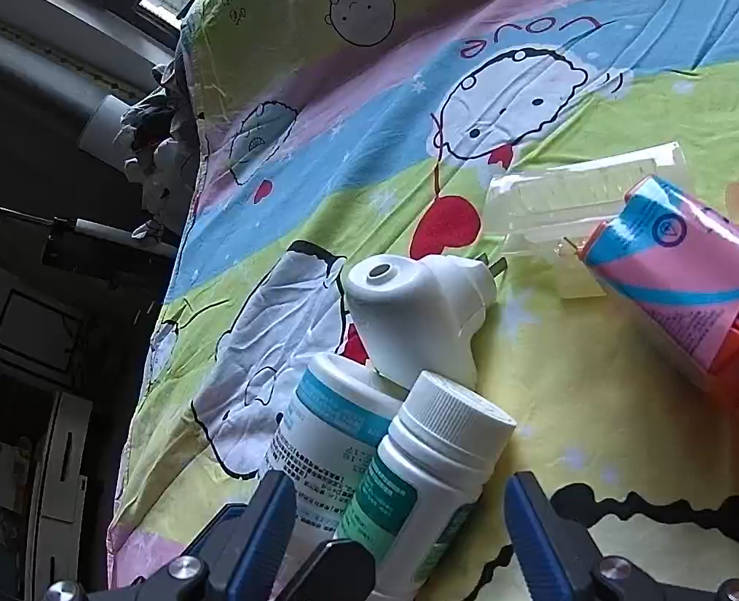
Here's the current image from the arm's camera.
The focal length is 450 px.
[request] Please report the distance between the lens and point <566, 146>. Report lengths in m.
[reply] Looks like 0.191 metres.
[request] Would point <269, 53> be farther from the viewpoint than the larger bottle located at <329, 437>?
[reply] Yep
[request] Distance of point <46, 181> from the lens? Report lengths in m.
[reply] It's roughly 1.179 metres from the lens.
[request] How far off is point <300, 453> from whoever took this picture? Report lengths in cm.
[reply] The camera is 15.6 centimetres from point <300, 453>.
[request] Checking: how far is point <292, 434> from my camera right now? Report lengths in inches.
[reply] The depth is 6.4 inches.
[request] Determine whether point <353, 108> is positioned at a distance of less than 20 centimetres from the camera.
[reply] Nope
